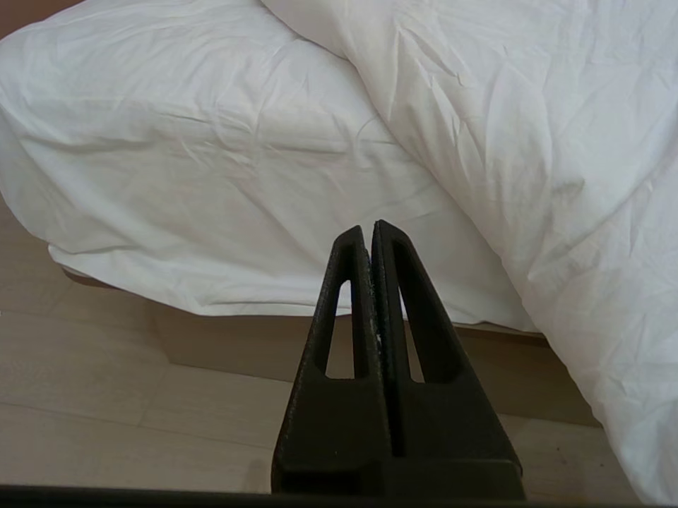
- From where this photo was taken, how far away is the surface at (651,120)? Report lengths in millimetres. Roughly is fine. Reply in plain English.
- Roughly 360 mm.
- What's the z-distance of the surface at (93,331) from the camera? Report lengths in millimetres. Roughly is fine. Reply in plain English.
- It's roughly 911 mm from the lens.
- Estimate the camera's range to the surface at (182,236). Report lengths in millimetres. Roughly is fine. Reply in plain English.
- Its depth is about 578 mm.
